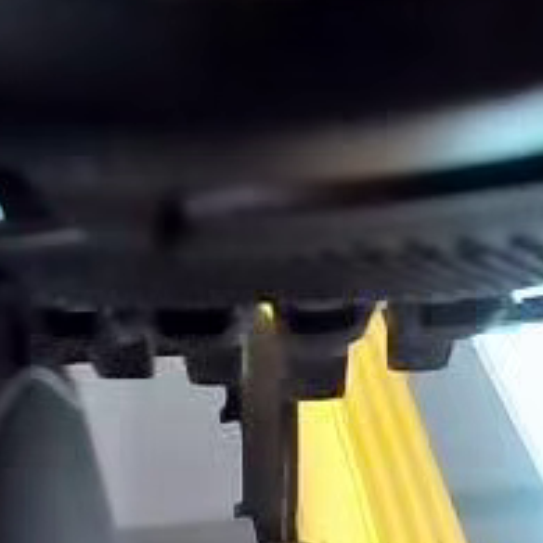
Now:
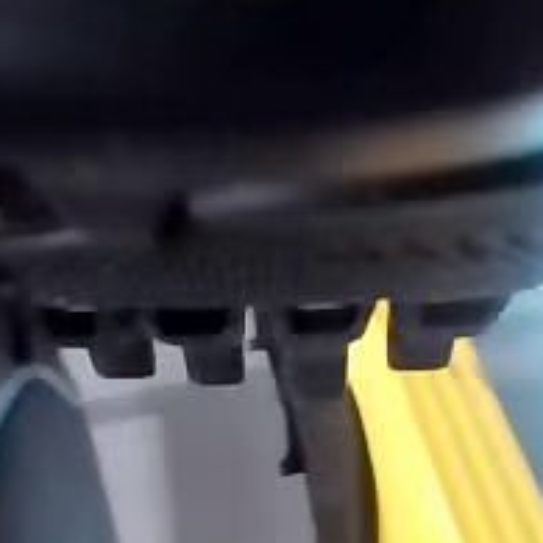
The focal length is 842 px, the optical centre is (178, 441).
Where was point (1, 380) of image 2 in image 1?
on the gripper
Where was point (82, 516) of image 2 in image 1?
on the gripper
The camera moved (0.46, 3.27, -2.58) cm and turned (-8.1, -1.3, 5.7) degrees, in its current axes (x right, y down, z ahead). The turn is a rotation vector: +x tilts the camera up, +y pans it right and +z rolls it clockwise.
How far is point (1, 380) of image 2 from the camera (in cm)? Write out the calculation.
In image 1: it moves with the camera, so can't triangulate
Estimated depth ≈ 6.1 cm
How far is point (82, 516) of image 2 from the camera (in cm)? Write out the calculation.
In image 1: it moves with the camera, so can't triangulate
Estimated depth ≈ 7.1 cm
